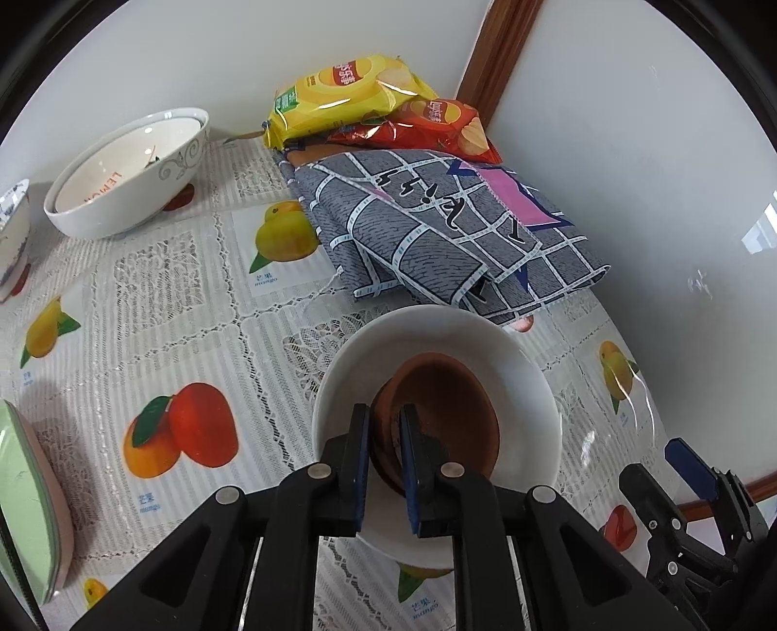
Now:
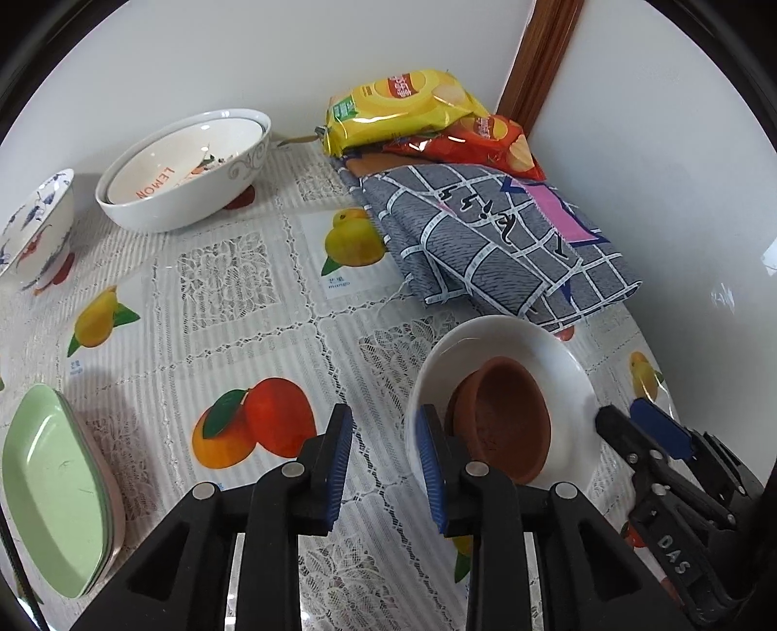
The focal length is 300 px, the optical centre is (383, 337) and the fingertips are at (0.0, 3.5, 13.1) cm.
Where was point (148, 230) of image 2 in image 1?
[93, 237]
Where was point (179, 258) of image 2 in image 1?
[116, 264]
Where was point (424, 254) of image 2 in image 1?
[354, 243]
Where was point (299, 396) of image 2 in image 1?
[220, 401]
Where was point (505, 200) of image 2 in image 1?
[452, 183]
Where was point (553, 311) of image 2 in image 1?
[506, 299]
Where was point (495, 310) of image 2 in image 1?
[426, 299]
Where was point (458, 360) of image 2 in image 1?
[382, 358]
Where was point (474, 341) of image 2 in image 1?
[399, 335]
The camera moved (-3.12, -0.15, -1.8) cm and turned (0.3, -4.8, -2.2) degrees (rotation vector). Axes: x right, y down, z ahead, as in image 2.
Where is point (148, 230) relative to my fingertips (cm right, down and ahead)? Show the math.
Same point in image 1: (93, 237)
Lens distortion: too large to triangulate
Estimated depth ≈ 19.8 cm
Right of the camera ≈ -21.5 cm
Down from the camera ≈ -9.8 cm
From the fingertips = (right, down, depth) - fingertips = (-21.5, -9.8, 19.8) - (0.0, 3.5, 13.1) = (-21.5, -13.3, 6.7) cm
Is that point where the fingertips would close? no
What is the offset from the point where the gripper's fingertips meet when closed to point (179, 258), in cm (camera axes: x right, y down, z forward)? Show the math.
Same point in image 1: (116, 264)
Lens distortion: too large to triangulate
Estimated depth ≈ 20.8 cm
Right of the camera ≈ -17.6 cm
Down from the camera ≈ -6.8 cm
From the fingertips = (right, down, depth) - fingertips = (-17.6, -6.8, 20.8) - (0.0, 3.5, 13.1) = (-17.6, -10.3, 7.7) cm
Is that point where the fingertips would close? no
